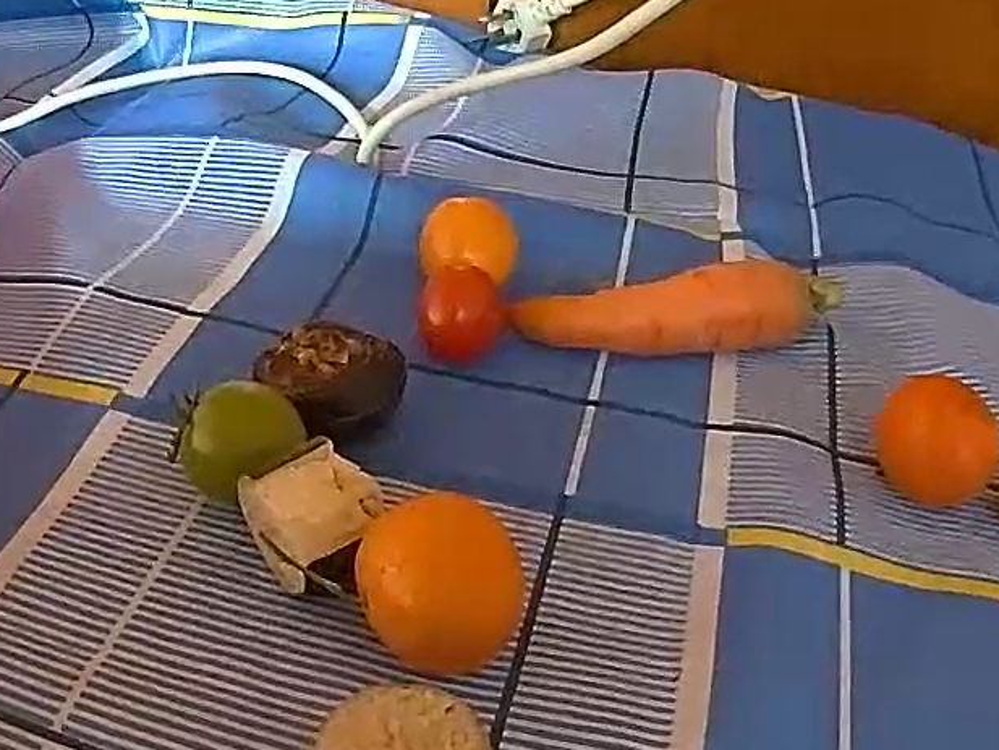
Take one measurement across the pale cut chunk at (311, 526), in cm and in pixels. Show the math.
Actual span ≈ 3.2 cm
Opposite edges: (260, 553), (383, 491)
Span in the image = √((383 - 260)² + (553 - 491)²) = 138 px
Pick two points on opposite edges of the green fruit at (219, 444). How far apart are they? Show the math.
Actual span ≈ 3.2 cm
Opposite edges: (183, 472), (284, 397)
Span in the image = √((284 - 183)² + (472 - 397)²) = 126 px
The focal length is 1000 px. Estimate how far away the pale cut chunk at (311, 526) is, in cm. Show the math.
Depth = focal length × actual span / span in the image = 1000 × 3.2 / 138 = 23.2 cm
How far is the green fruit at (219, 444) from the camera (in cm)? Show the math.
Depth = focal length × actual span / span in the image = 1000 × 3.2 / 126 = 25.4 cm
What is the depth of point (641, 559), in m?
0.26
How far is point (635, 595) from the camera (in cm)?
24.5
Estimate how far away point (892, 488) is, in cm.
28.1
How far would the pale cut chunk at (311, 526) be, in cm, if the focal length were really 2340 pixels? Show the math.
Depth = focal length × actual span / span in the image = 2340 × 3.2 / 138 = 54.3 cm
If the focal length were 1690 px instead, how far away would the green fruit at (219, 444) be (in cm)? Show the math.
Depth = focal length × actual span / span in the image = 1690 × 3.2 / 126 = 42.9 cm
